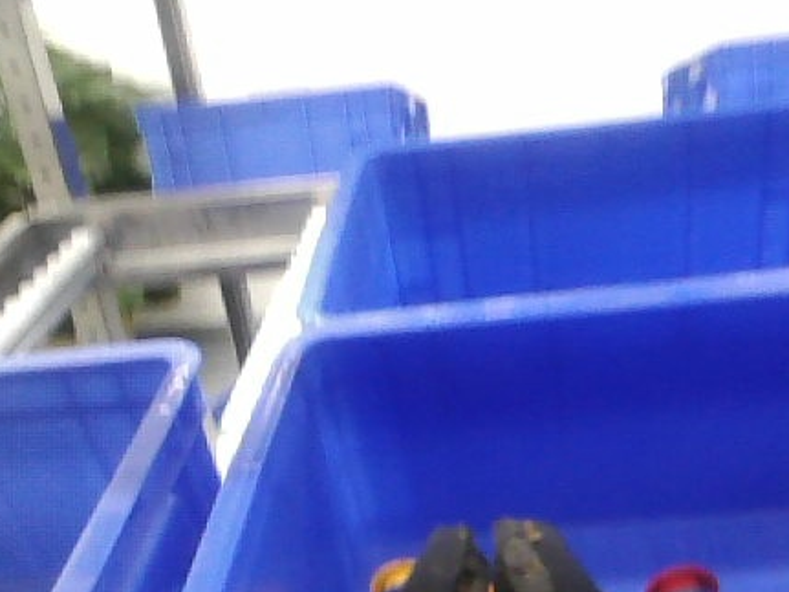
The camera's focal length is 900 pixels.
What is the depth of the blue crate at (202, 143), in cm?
150.0
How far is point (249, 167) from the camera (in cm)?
150.7
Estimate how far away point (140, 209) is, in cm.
114.5
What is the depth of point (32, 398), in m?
0.501
